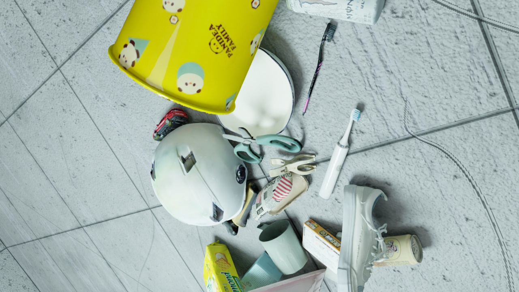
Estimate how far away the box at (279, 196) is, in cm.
83.5
